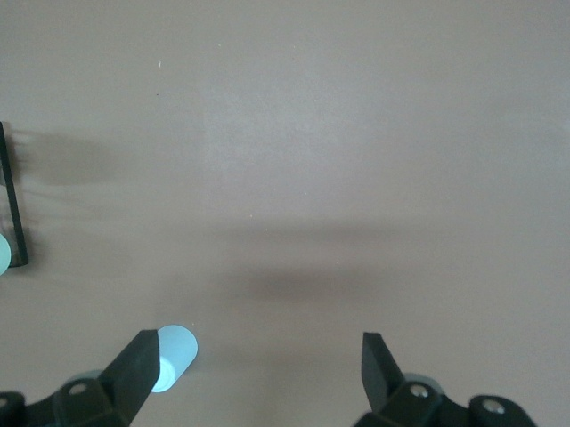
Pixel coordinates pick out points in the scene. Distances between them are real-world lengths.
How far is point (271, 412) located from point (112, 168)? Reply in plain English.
Somewhere around 47.7 centimetres.

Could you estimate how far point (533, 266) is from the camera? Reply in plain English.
The depth is 54.3 centimetres.

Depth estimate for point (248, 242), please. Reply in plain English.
I'd estimate 54.3 centimetres.

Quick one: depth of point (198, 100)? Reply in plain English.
I'd say 51.4 centimetres.

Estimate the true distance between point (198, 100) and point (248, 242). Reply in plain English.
Close to 22.9 centimetres.

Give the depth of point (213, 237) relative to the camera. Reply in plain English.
The camera is 54.3 centimetres from point (213, 237).

